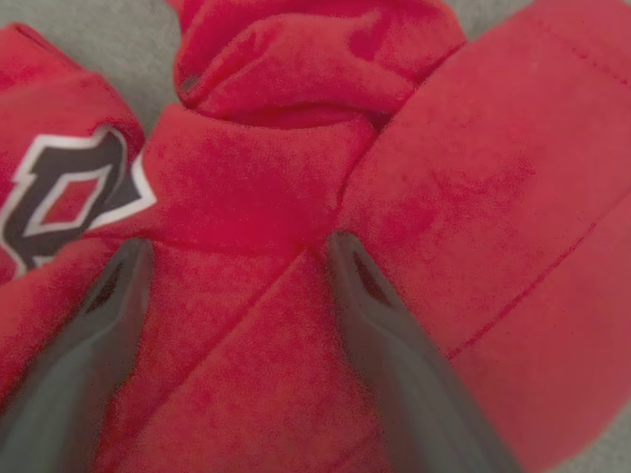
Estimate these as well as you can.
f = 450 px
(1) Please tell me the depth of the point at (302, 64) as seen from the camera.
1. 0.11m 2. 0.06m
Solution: 1
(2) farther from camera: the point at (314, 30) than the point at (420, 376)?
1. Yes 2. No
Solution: 1
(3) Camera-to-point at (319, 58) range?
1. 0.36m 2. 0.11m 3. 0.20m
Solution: 2
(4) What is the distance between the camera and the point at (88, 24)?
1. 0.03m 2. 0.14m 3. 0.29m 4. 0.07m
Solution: 2
